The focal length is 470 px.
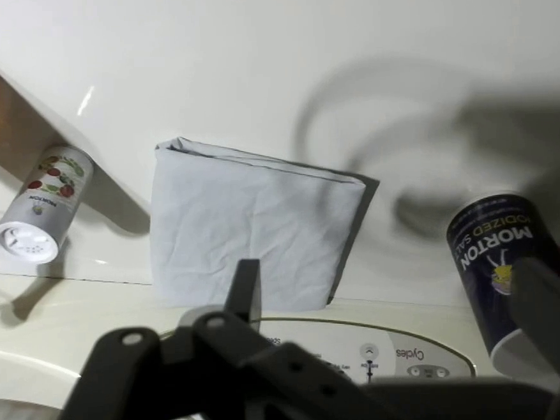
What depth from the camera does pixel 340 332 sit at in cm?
49.8

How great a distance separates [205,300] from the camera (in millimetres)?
470

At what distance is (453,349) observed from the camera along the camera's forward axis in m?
0.507

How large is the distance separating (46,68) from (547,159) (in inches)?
15.44

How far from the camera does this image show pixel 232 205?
15.18 inches

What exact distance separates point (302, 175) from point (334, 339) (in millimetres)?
213

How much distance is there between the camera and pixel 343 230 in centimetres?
40.7

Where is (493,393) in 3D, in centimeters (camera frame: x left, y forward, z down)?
(-4.2, 9.0, 3.6)

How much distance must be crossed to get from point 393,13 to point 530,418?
278mm

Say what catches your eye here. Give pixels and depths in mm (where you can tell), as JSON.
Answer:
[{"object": "small white shaker", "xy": [45, 203], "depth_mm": 329}, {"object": "dark salt can", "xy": [502, 273]}]

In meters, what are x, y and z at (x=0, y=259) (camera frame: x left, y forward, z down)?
(0.270, 0.466, 0.048)

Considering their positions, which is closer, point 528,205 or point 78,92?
point 78,92

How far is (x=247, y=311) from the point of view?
125 mm

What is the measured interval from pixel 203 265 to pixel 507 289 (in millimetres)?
259

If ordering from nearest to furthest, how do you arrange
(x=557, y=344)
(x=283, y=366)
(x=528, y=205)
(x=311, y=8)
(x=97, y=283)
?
(x=283, y=366)
(x=557, y=344)
(x=311, y=8)
(x=528, y=205)
(x=97, y=283)

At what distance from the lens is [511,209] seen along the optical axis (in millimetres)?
393

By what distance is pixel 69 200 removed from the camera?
349 mm

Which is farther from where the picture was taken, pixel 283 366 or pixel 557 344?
pixel 557 344
